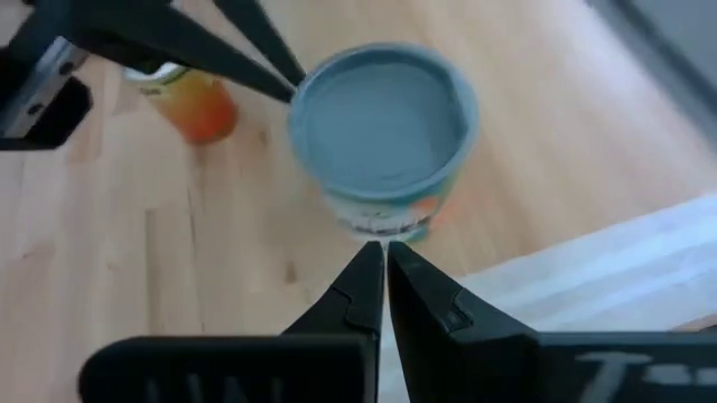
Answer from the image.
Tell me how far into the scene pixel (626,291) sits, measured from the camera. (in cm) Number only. 28
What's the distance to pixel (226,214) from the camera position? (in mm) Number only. 345
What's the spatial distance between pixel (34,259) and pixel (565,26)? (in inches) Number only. 23
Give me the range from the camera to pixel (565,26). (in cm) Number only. 40
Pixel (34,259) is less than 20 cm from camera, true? No
